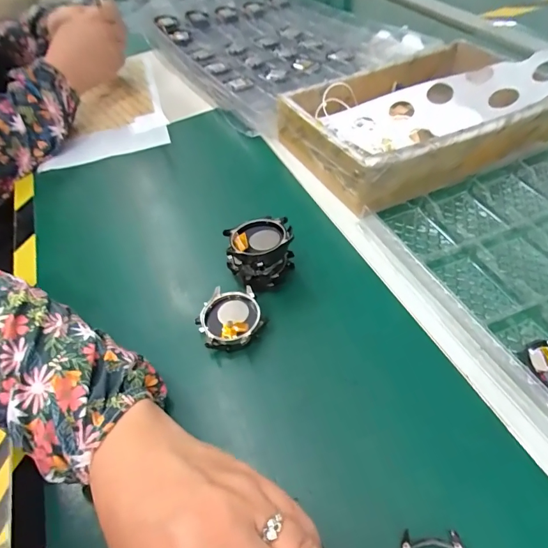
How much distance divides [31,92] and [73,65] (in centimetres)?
23.1

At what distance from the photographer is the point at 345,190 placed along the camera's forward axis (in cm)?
39.8

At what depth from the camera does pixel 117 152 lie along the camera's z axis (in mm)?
534

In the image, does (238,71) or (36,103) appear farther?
(238,71)

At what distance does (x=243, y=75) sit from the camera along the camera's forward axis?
0.614 m

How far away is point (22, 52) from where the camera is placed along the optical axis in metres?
0.708

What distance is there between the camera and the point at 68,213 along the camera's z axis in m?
0.532

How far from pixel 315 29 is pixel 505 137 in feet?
1.758

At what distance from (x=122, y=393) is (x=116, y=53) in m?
0.582

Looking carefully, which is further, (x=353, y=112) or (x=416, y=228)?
(x=353, y=112)

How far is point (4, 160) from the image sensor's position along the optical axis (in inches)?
19.22

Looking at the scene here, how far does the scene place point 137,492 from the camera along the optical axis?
0.195 meters

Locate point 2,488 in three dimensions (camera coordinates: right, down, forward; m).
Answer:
(-0.692, 0.547, 0.995)

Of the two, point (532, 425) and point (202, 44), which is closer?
point (532, 425)

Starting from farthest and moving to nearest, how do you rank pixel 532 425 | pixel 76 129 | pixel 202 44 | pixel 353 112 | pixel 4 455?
pixel 4 455, pixel 202 44, pixel 76 129, pixel 353 112, pixel 532 425

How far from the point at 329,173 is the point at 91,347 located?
0.920 feet

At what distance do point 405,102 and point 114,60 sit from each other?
0.466 m

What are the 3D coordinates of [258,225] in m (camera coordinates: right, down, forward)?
(-0.013, -0.041, 0.337)

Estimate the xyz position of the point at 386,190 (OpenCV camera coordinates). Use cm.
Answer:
(10.7, -7.9, 37.8)

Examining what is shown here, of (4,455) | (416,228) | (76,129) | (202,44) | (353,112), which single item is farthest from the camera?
(4,455)

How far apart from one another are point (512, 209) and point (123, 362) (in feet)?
1.244

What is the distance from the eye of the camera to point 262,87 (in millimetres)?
581

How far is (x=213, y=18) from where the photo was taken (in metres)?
0.801
